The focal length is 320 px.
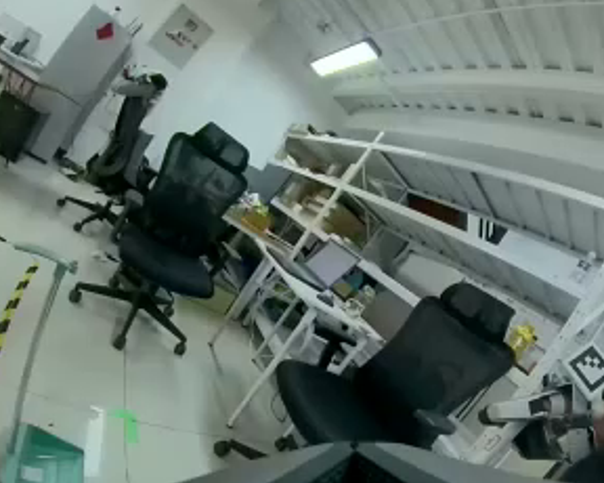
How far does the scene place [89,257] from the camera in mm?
1944

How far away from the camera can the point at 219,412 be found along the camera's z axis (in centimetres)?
140.9

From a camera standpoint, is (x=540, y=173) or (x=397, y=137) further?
(x=397, y=137)

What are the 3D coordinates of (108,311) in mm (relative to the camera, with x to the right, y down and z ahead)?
(-1061, 348, 1585)

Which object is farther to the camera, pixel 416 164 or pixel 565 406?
pixel 416 164

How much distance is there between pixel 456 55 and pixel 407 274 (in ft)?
8.017

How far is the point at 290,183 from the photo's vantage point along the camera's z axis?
10.981 feet

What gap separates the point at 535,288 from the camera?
1.324 metres

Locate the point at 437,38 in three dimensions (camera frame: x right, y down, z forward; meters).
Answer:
(1.105, -1.806, 2.430)

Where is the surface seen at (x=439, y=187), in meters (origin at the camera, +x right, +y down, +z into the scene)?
(1.087, -0.455, 2.406)

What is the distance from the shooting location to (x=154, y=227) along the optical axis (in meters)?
1.803

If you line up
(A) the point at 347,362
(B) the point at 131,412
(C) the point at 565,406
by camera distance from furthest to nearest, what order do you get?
1. (A) the point at 347,362
2. (B) the point at 131,412
3. (C) the point at 565,406

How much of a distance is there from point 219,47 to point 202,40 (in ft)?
0.673

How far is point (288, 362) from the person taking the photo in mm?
1131

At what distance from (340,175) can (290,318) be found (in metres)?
1.752

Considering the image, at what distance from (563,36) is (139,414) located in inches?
120.33

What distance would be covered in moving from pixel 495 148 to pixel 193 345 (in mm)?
2781

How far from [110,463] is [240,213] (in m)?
2.025

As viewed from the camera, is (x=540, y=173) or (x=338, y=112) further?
(x=338, y=112)

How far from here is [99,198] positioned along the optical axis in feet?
9.616

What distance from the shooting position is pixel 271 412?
1666 mm

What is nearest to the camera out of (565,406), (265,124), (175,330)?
(565,406)

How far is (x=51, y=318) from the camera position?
4.050 feet
